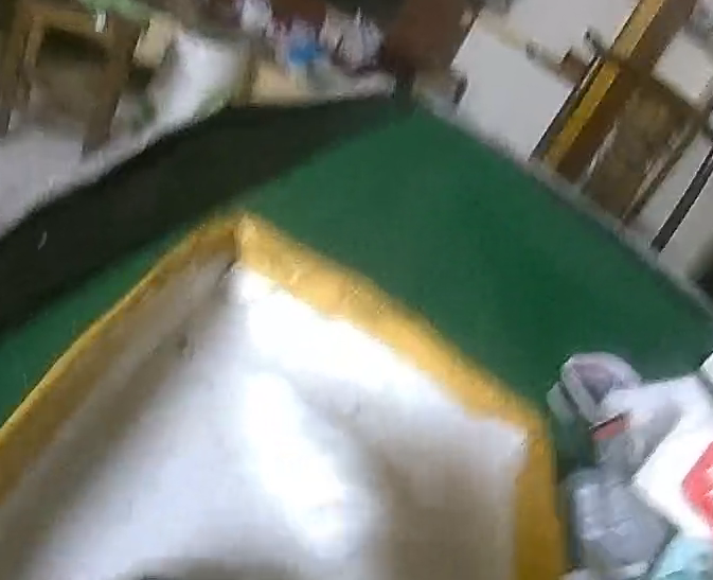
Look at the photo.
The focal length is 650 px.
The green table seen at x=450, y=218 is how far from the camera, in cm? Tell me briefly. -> Looking through the camera, the green table seen at x=450, y=218 is about 45.0 centimetres away.
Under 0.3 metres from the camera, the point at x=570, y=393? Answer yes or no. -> No
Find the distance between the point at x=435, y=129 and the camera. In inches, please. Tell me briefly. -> In this image, the depth of the point at x=435, y=129 is roughly 23.6 inches.
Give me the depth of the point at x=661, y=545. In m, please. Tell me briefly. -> The distance from the camera to the point at x=661, y=545 is 0.288 metres.
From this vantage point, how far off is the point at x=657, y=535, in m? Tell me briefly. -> The distance from the camera to the point at x=657, y=535 is 0.291 metres.
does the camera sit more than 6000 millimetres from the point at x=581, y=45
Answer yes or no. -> No
